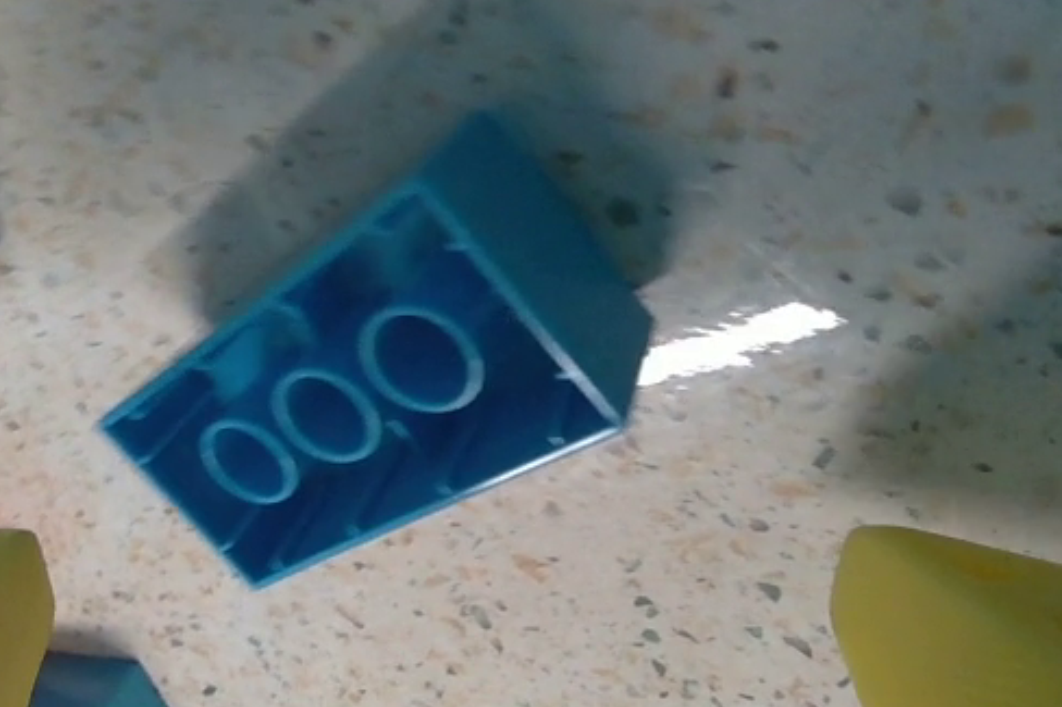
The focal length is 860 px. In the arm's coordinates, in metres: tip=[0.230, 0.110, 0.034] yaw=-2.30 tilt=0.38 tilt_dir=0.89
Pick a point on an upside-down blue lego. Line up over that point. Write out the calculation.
Upside-down blue lego: at (381, 357)
Where the gripper would land: (513, 421)
Offset right in the image ~ -0.009 m
Offset up in the image ~ 0.022 m
Image right, in the arm's axes = (cos(yaw), sin(yaw)) = (cos(-2.30), sin(-2.30)) = (-0.666, -0.746)
Image up, in the arm's axes = (-sin(yaw), cos(yaw)) = (0.746, -0.666)
Move = offset right * image right + offset up * image up = -0.009 * (-0.666, -0.746) + 0.022 * (0.746, -0.666) = (0.022, -0.008) m
Goal = tip + move = (0.230, 0.110) + (0.022, -0.008) = (0.252, 0.102) m
Length of the move = sqrt(0.022**2 + (-0.008)**2) = 0.023 m
Lined up before the move (within 0.02 m)? 0.023 >= 0.02, so no
